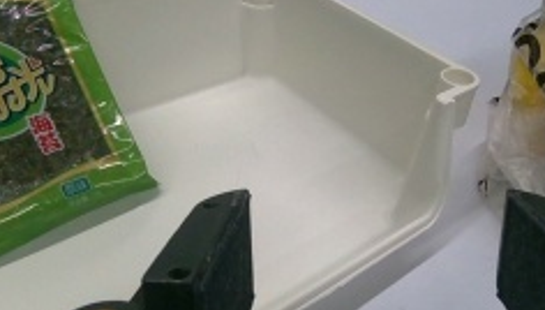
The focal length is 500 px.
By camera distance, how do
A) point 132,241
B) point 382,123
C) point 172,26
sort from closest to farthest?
point 132,241, point 382,123, point 172,26

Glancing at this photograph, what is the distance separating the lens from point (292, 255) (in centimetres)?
25.2

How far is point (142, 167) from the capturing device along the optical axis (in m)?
0.27

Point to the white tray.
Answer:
(414, 139)

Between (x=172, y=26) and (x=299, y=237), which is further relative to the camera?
(x=172, y=26)

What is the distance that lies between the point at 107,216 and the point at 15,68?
0.08m

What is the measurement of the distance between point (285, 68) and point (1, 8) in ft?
0.57

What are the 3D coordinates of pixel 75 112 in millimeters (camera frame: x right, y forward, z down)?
(-98, 265, -21)

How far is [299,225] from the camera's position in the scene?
268 mm

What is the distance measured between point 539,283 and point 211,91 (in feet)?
1.02

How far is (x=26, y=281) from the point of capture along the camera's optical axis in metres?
0.24

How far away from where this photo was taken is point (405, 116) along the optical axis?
27.9 centimetres

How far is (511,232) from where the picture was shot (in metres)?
0.09

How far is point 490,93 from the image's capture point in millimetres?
377

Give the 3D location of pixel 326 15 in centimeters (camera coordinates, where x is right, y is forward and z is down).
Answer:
(3.4, 31.1, -8.5)

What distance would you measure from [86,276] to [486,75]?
1.076ft

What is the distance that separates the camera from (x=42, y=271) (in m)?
0.24

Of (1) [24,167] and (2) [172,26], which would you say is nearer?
(1) [24,167]
